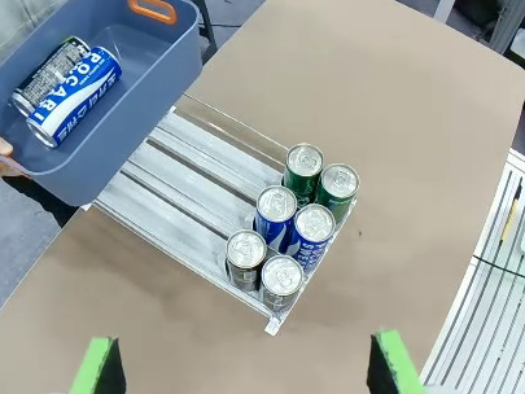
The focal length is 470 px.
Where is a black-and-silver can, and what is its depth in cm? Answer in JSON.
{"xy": [246, 252], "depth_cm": 58.2}
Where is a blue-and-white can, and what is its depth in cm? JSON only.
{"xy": [313, 233], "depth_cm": 57.5}
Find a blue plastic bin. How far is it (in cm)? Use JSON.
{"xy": [145, 25], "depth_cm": 61.9}
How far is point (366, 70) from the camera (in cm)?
87.8
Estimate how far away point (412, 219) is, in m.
0.74
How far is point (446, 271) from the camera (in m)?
0.70
